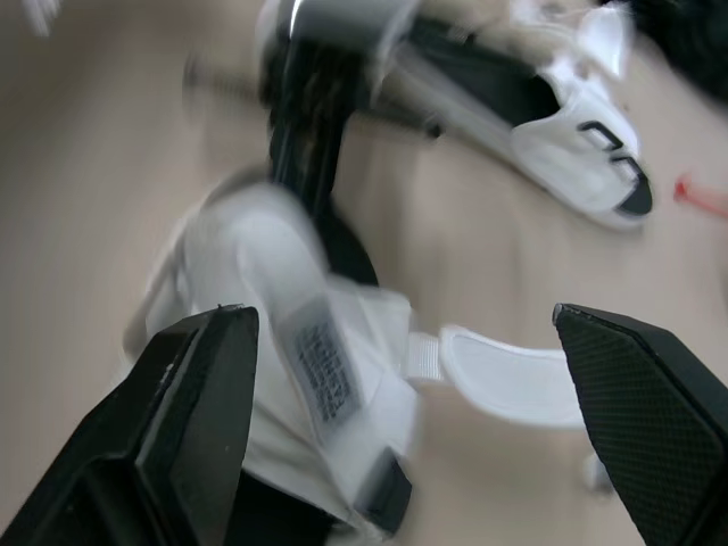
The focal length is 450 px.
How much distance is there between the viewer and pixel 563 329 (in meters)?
0.100

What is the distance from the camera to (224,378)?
76 mm

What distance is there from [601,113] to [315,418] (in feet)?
0.924

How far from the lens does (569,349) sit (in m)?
0.098

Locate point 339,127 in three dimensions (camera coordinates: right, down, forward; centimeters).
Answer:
(-1.1, -6.8, 20.0)

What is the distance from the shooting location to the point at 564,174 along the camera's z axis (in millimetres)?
319

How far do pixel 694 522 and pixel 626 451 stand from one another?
0.015 metres

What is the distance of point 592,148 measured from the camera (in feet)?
0.996

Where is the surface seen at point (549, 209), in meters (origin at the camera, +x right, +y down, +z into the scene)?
(0.142, -0.053, 0.339)

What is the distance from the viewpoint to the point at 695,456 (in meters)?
0.061

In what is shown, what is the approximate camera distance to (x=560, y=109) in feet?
0.958

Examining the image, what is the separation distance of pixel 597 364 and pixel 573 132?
25.7 cm

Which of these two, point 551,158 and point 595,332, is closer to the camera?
point 595,332

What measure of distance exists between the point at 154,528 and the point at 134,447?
0.48 inches

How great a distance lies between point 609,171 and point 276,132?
24.3 cm

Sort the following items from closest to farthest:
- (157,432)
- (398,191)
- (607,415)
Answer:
(157,432), (607,415), (398,191)

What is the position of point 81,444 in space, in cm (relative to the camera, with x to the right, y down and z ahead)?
(-3.7, 2.2, 5.8)

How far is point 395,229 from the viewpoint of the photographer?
26.6cm

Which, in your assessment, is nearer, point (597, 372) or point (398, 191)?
point (597, 372)

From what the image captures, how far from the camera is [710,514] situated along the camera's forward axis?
62mm

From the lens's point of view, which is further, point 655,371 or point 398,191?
point 398,191

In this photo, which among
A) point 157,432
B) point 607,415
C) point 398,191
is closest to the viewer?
point 157,432
